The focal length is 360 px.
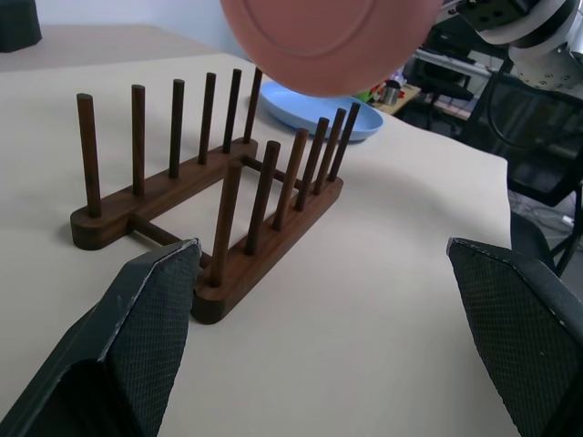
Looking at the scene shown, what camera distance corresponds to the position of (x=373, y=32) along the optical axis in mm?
248

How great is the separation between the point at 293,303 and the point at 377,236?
0.13 meters

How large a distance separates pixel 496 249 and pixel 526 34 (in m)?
0.28

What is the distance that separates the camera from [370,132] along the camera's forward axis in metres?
0.51

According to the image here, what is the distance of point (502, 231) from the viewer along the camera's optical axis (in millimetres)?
402

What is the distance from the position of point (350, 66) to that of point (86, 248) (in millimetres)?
223

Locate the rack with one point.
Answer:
[209, 228]

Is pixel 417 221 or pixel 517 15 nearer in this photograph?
pixel 517 15

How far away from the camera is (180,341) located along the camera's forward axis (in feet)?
0.28

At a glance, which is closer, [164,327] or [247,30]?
[164,327]

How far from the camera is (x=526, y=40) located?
11.43 inches

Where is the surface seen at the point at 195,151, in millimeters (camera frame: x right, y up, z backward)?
(-100, 71, -375)

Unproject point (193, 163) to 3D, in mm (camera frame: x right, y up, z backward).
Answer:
(-88, 50, -323)

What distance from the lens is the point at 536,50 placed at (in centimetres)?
29.6

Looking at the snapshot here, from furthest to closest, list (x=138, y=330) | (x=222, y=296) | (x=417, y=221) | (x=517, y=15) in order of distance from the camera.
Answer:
(x=417, y=221)
(x=517, y=15)
(x=222, y=296)
(x=138, y=330)

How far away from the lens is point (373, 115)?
1.880ft

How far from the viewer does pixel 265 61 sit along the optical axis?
11.86 inches

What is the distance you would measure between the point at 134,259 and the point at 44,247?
0.610 ft
